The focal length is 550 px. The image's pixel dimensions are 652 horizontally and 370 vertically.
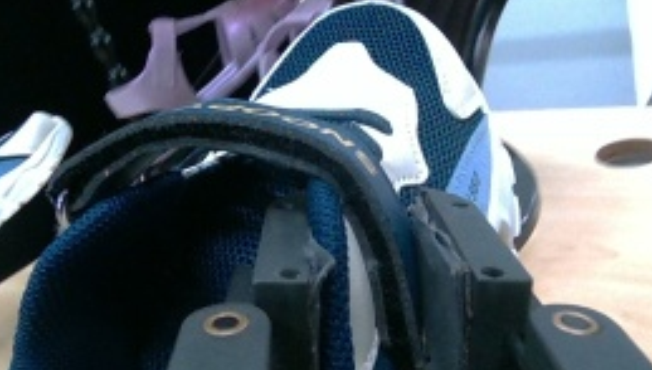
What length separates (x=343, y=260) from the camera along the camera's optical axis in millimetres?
86

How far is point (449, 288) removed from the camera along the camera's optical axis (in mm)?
80

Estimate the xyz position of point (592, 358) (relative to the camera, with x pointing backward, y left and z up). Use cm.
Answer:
(-6.3, -3.1, -2.0)

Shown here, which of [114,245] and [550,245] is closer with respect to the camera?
[114,245]

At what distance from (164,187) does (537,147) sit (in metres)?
0.432

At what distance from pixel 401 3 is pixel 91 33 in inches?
8.98

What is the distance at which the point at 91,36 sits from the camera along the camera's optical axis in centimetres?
40.9

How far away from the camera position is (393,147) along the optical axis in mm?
134

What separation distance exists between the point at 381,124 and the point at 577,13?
170.4 cm

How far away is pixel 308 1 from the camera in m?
0.394

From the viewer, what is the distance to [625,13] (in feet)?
5.049

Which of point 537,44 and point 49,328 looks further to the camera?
point 537,44

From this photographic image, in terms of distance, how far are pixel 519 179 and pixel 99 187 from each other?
1.206 feet

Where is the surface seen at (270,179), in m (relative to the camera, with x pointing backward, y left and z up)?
(-0.119, 0.012, 0.001)

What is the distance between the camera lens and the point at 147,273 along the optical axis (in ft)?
0.405

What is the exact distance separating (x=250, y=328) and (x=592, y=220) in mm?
354

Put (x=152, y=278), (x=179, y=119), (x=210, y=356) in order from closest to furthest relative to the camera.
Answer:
(x=210, y=356) → (x=179, y=119) → (x=152, y=278)

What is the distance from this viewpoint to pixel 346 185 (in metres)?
0.090

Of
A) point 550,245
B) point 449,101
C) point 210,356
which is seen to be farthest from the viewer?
point 550,245

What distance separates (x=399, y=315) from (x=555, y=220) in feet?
1.062

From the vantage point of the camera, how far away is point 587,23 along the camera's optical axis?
1606mm

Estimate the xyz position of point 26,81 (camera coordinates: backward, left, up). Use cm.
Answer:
(-116.4, 64.0, 22.0)

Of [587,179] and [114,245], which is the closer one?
[114,245]
